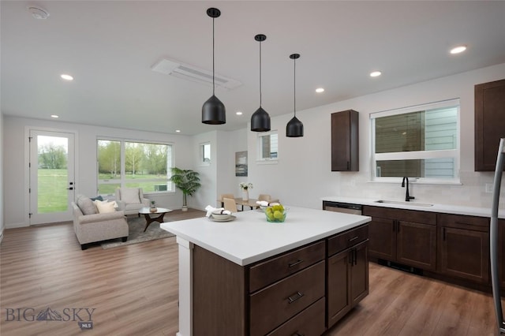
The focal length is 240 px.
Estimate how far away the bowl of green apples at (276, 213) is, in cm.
219.5
